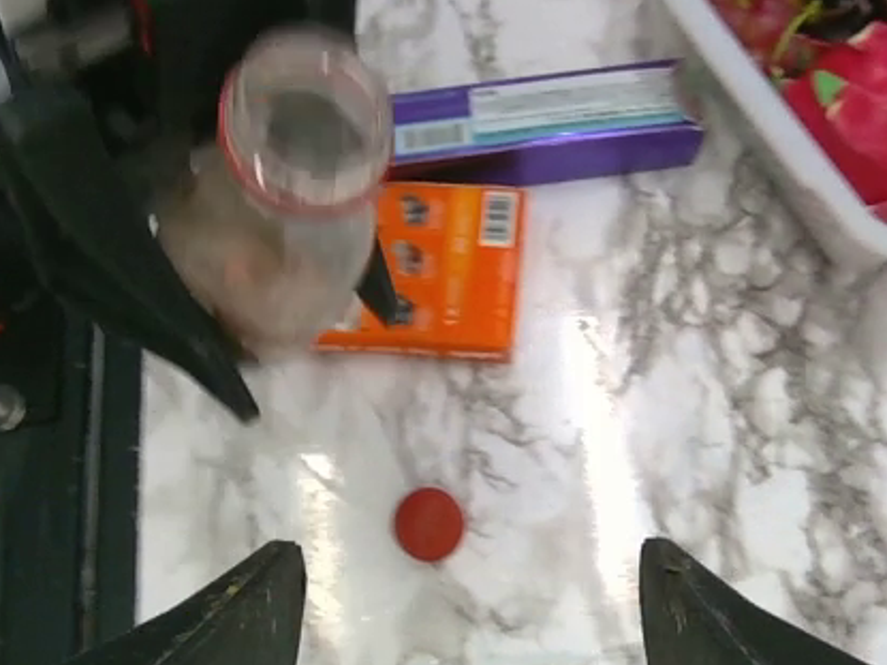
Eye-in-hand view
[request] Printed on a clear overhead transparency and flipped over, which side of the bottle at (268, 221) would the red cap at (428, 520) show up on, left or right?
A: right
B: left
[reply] B
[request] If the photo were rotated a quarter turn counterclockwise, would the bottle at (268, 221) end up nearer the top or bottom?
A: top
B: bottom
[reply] B
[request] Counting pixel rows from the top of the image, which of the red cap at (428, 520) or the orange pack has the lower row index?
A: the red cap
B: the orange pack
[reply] B
